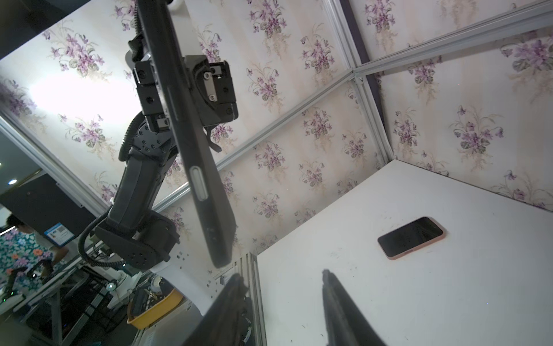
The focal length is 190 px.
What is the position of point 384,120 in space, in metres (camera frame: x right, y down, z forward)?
(0.454, -0.206, 0.829)

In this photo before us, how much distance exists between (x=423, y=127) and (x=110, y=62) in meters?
1.027

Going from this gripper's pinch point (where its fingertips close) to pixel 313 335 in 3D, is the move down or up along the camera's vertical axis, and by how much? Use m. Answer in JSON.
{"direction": "down", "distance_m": 0.321}

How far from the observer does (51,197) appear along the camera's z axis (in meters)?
0.692

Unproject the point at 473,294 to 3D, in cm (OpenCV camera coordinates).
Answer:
(38.2, 22.4, 37.9)

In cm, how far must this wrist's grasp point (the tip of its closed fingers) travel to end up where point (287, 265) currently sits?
65.1

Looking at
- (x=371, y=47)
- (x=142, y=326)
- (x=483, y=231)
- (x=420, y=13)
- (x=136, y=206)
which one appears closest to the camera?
(x=136, y=206)

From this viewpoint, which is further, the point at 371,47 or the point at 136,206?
the point at 371,47

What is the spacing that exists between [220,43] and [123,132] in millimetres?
428

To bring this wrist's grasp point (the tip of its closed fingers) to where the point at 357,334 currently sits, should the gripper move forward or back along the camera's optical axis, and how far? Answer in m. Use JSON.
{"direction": "back", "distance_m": 0.035}

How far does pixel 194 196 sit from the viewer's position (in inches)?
4.35

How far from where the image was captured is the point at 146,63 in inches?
8.03

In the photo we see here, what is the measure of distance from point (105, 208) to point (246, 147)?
0.526 meters

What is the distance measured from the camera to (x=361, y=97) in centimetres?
78.3

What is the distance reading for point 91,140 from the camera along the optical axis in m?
0.635

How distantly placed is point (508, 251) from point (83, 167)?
1.170 m

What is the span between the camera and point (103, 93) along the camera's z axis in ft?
1.997

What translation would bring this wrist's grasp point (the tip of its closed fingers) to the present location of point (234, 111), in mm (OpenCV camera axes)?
(-56, -122, 152)

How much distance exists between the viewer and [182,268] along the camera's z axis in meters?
0.461

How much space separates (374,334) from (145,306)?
3.569 ft

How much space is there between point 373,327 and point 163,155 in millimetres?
535

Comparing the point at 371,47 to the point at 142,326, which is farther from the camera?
the point at 142,326

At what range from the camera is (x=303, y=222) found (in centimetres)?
90.2

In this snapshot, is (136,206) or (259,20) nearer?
(136,206)

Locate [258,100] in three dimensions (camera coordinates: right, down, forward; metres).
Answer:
(-0.073, -0.247, 0.721)

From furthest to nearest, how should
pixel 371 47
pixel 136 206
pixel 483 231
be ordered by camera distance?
pixel 371 47, pixel 483 231, pixel 136 206

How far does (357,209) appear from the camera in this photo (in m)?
0.721
